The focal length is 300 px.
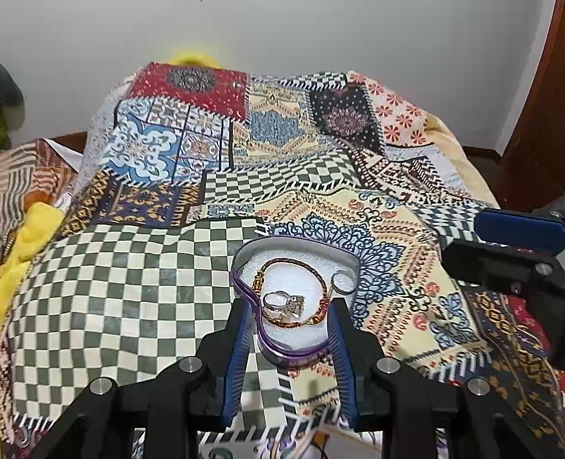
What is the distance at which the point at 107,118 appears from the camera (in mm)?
447

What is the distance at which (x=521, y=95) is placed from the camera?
4.783 feet

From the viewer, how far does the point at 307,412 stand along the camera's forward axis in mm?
179

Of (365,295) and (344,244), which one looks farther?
(344,244)

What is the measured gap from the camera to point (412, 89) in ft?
4.755

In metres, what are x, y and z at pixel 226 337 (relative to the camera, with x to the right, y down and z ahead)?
(-0.018, 0.035, 0.094)

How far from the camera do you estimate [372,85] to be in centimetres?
67.2

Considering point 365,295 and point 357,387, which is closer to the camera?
point 357,387

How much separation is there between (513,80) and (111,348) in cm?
236.1

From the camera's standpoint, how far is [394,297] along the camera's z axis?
0.227 meters

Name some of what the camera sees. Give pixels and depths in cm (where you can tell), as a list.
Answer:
- stone (285, 303): 21.9 cm
- thin red-and-gold bracelet (290, 262)
- plain hoop (342, 281)
- heart-shaped purple jewelry box (290, 350): 19.4 cm
- patchwork bedspread (117, 298): 21.3 cm

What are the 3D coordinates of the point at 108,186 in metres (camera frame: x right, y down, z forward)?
(-0.221, -0.055, 0.339)

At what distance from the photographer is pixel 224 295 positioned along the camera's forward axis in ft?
0.798

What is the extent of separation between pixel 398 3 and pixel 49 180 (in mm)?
1585

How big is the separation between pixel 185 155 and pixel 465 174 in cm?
53.3

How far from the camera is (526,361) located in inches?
7.43

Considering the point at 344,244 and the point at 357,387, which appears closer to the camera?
the point at 357,387

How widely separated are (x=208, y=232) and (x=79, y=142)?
2.333 feet
